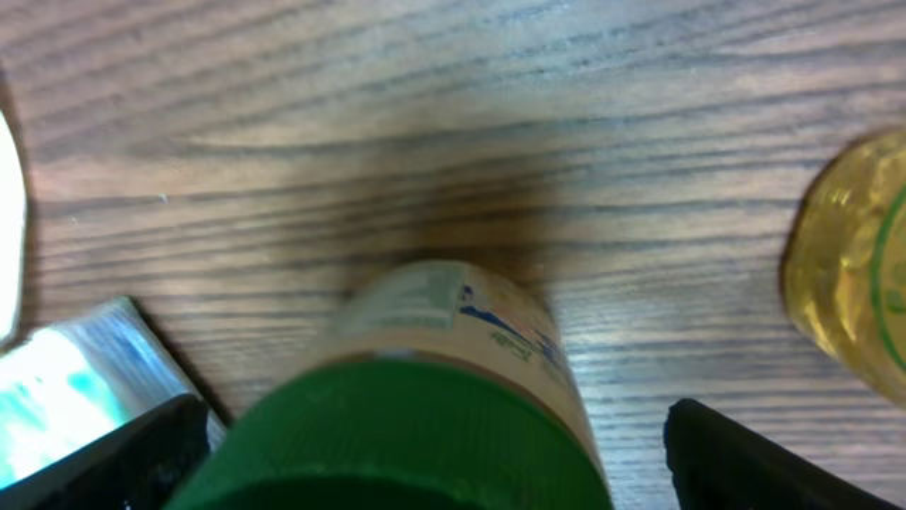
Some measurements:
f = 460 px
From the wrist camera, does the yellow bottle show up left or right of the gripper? right
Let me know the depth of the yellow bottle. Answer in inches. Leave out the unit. 3.9
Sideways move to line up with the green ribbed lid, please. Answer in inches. 0.3 left
